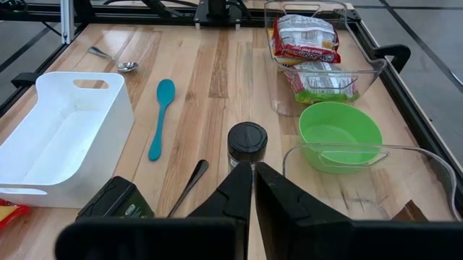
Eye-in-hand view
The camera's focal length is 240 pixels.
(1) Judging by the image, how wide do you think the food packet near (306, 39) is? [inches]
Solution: That'd be about 5.0 in.
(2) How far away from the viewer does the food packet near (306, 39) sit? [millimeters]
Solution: Close to 443 mm.
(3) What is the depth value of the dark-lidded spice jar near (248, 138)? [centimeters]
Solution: It's roughly 25.8 cm from the lens.
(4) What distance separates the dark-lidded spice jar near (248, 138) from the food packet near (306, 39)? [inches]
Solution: They're about 11.3 in apart.
